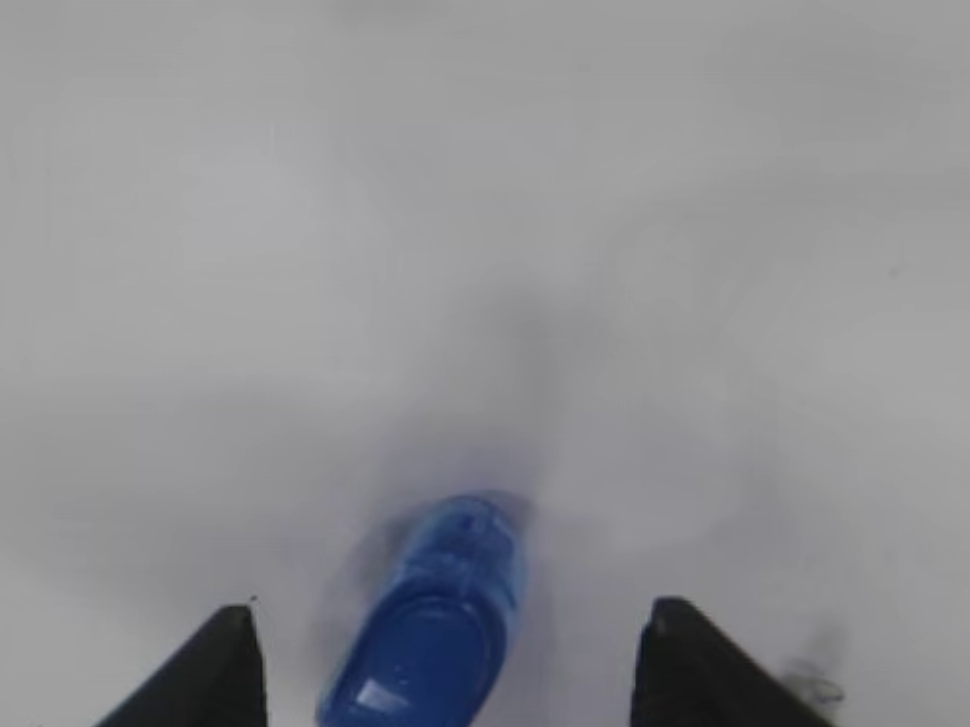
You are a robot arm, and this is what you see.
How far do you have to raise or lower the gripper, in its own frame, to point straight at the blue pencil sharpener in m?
0.003 down
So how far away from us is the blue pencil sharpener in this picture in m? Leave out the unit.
0.125
